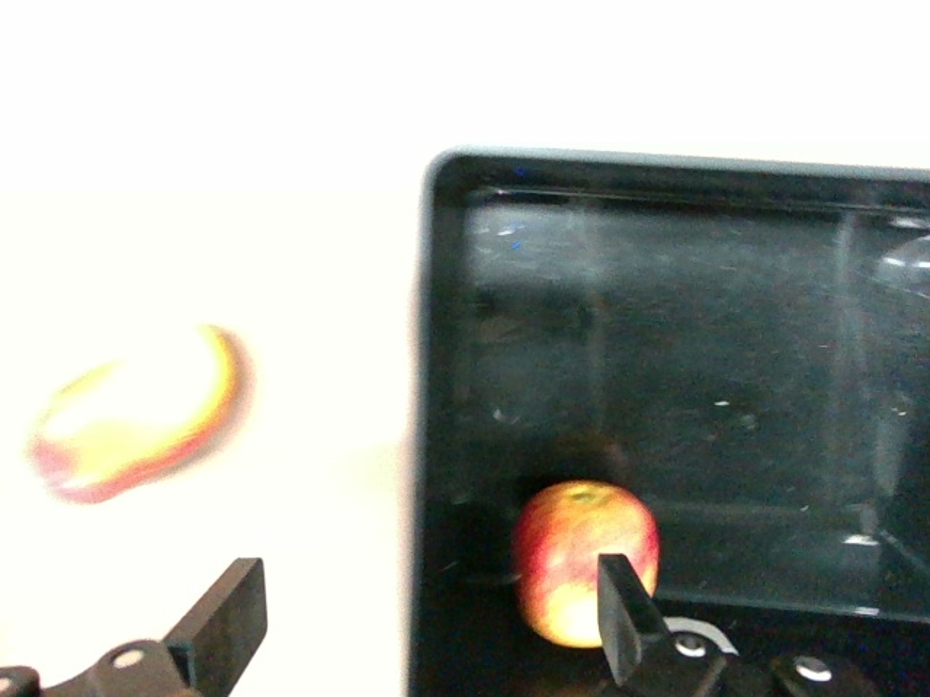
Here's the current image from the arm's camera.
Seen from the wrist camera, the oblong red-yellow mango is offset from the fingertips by 147 mm left.
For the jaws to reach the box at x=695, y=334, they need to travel 127 mm right, 61 mm up and 133 mm forward.
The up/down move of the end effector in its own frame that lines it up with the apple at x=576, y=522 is 27 mm down.
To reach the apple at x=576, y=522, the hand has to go right.
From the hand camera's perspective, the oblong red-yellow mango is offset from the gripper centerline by 26 mm up.
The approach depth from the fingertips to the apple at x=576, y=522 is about 103 mm.
